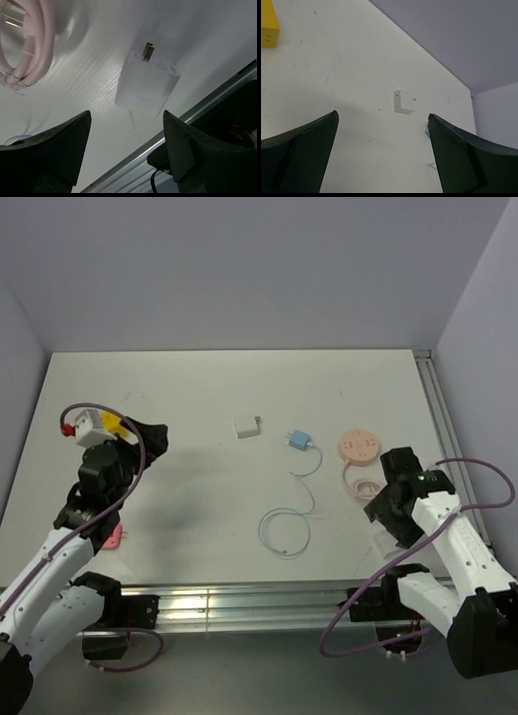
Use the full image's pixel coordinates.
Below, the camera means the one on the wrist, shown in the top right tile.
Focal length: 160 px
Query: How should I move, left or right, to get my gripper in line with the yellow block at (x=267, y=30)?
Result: Confirmed: left.
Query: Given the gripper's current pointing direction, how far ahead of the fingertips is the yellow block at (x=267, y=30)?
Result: 0.138 meters more.
